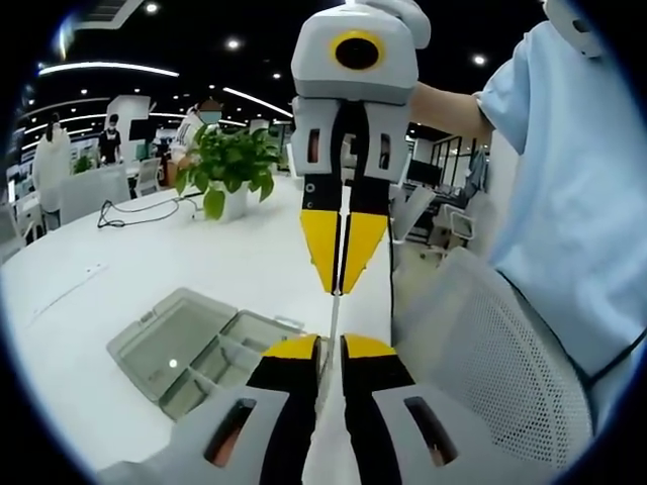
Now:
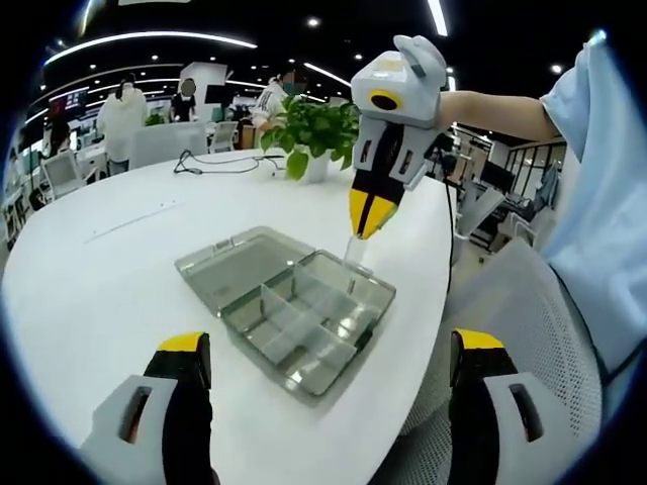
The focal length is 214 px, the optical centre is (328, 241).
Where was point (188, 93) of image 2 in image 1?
[113, 130]
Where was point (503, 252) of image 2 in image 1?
[447, 263]
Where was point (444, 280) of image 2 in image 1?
[386, 302]
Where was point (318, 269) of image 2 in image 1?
[246, 331]
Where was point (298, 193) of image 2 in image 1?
[219, 234]
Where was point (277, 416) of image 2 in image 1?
out of view
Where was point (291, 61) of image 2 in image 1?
[211, 87]
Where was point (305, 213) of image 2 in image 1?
[227, 259]
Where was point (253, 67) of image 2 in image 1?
[175, 96]
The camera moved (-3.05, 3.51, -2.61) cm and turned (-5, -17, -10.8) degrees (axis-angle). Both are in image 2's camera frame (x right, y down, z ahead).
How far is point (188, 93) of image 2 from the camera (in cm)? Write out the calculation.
In image 1: (113, 130)
Lens distortion: too large to triangulate
Estimated depth ≈ 238.5 cm
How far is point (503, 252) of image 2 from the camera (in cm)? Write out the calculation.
In image 1: (447, 263)
Lens distortion: too large to triangulate
Estimated depth ≈ 24.8 cm
